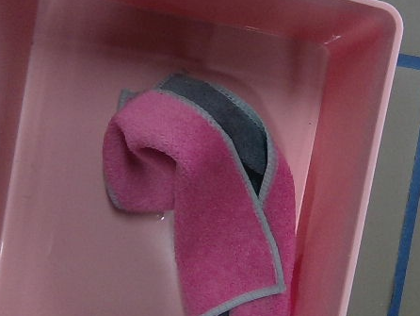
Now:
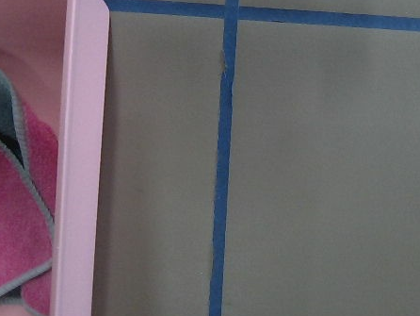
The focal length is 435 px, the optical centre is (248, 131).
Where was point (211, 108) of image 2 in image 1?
[410, 153]
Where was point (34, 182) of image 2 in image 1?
[263, 212]
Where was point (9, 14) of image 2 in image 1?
[244, 51]
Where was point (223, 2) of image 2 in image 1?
out of view
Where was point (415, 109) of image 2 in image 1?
out of view
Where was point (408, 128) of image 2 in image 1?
out of view
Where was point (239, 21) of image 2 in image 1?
out of view
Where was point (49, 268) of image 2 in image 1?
[267, 293]
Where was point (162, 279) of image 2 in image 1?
[351, 307]
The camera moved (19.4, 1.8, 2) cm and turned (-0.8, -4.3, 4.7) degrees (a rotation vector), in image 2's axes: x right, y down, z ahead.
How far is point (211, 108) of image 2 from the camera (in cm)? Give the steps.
Same point in image 1: (410, 153)
Lens distortion: small
Without the rotation = (410, 153) rotated by (0.8, 4.3, -4.7) degrees = (449, 132)
Disparity in x = 449 - 211 = 238 px
Pixels from centre = 449 - 248 = 201 px
Depth = (focal length · move right - pixels from centre · move ahead) / disparity = (435 · 19.4 - 201 · 2) / 238 = (8439 - 402) / 238 = 8037 / 238 = 33.8 cm
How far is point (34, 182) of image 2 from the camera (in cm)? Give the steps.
Same point in image 1: (263, 212)
Lens distortion: small
Without the rotation = (263, 212) rotated by (0.8, 4.3, -4.7) degrees = (302, 203)
Disparity in x = 302 - 34 = 268 px
Pixels from centre = 302 - 248 = 54 px
Depth = (focal length · move right - pixels from centre · move ahead) / disparity = (435 · 19.4 - 54 · 2) / 268 = (8439 - 108) / 268 = 8331 / 268 = 31.1 cm
